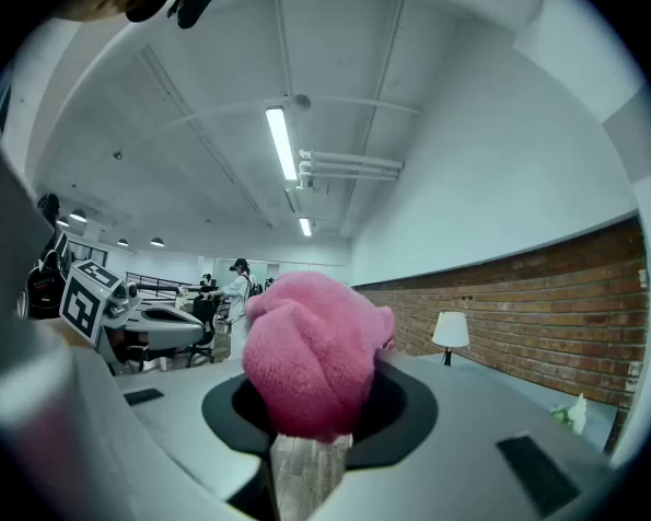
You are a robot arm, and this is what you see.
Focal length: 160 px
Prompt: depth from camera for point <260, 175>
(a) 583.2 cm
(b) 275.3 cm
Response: b

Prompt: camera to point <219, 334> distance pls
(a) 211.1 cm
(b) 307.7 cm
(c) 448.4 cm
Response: b

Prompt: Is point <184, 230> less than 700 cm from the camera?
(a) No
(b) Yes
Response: b

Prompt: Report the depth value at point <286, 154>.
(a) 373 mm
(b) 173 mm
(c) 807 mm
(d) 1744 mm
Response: d

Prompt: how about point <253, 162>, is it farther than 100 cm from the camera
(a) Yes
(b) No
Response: a

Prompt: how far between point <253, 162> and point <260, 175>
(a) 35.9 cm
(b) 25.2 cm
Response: a

